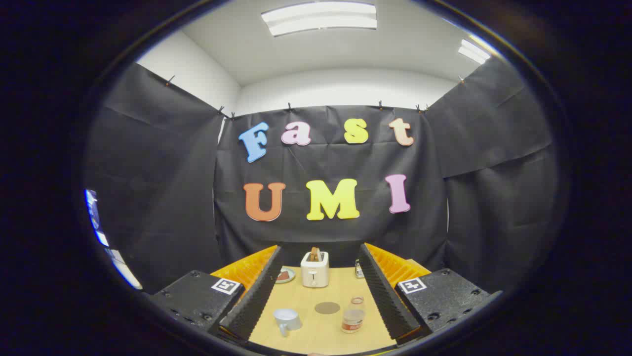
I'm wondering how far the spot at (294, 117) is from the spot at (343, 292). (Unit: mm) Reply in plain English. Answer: The direct distance between the spot at (343, 292) and the spot at (294, 117) works out to 1423 mm.
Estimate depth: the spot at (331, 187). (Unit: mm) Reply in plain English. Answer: The estimated depth of the spot at (331, 187) from the camera is 1093 mm.
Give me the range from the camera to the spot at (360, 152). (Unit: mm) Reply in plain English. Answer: Looking through the camera, the spot at (360, 152) is about 1143 mm away.
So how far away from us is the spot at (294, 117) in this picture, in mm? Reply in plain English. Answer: From the viewpoint of this photo, the spot at (294, 117) is 1254 mm away.
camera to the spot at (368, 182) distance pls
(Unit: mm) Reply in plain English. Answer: From where the picture was taken, the spot at (368, 182) is about 1081 mm away.
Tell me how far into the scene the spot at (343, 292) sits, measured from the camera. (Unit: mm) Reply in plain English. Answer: The camera is separated from the spot at (343, 292) by 557 mm.
